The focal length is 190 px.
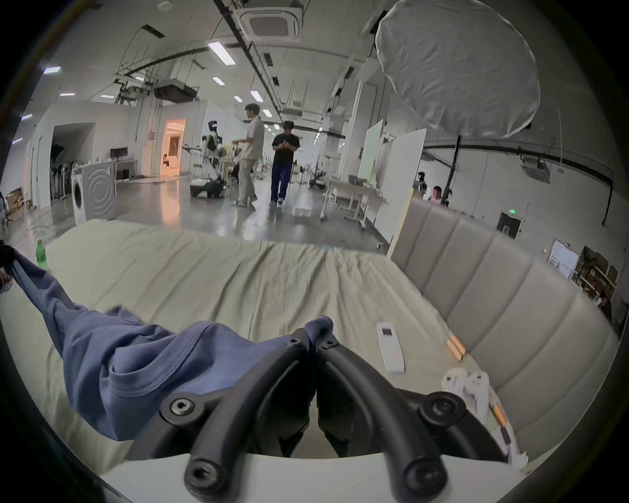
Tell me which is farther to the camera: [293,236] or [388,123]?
[388,123]

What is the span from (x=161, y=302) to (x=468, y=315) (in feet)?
2.874

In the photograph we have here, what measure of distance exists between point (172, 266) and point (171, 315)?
0.239 metres

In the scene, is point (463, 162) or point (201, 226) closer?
point (201, 226)

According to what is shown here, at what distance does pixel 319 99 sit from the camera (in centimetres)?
572.6

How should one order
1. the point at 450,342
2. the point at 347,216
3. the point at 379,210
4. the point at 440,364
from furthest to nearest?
the point at 347,216 > the point at 379,210 > the point at 450,342 > the point at 440,364

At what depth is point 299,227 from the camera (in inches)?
103.71

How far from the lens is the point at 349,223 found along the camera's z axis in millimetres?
3367

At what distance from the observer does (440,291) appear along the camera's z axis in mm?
559

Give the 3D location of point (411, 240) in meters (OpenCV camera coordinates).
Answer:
(0.439, -0.050, 0.766)

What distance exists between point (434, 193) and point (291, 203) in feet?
10.192

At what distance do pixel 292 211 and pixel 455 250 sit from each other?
9.417ft

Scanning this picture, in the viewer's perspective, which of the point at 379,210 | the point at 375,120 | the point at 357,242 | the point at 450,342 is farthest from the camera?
the point at 375,120

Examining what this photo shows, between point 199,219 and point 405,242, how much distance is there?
2588 mm

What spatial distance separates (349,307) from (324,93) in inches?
319.04

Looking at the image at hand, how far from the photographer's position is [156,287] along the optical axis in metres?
0.407

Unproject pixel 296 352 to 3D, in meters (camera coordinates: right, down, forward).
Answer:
(-0.009, 0.049, 0.082)

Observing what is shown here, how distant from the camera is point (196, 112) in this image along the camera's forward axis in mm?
4503

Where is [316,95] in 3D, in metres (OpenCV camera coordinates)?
(0.061, -6.142, 5.643)

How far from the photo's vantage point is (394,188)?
2.675 metres

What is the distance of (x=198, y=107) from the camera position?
14.550 feet

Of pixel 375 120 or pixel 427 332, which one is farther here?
pixel 375 120

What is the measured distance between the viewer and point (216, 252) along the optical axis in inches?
26.21
